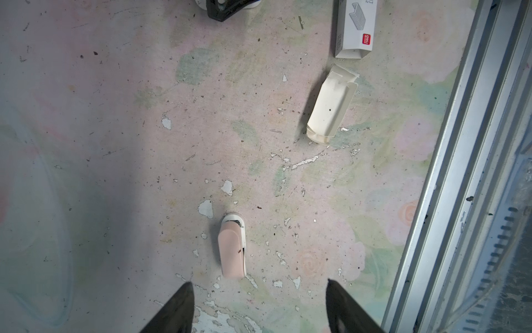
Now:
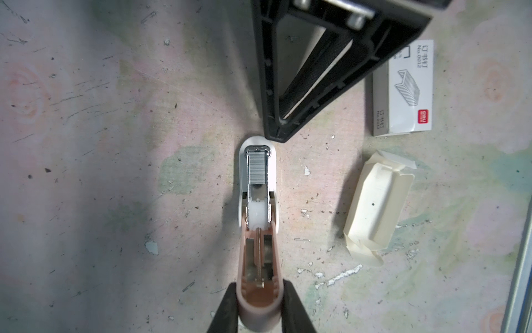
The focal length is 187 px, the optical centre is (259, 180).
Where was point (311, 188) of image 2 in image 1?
[286, 93]
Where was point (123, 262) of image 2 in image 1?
[145, 132]
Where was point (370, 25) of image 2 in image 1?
moved
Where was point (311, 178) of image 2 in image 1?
[287, 84]
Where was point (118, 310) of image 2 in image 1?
[138, 168]
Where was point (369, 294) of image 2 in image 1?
[322, 180]
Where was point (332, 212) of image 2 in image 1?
[300, 112]
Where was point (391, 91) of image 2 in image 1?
[346, 18]
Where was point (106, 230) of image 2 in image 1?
[134, 105]
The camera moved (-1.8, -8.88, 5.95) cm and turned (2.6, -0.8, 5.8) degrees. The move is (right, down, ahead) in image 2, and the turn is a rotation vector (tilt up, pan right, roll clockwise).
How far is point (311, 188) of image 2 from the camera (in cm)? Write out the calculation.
Match in image 1: (286, 93)
Lens distortion: small, but non-square pixels can throw off triangulation
Depth by eye ≈ 14.9 cm
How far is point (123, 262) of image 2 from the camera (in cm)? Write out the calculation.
Match in image 1: (145, 132)
Lens distortion: small, but non-square pixels can throw off triangulation
Depth by eye ≈ 15.0 cm
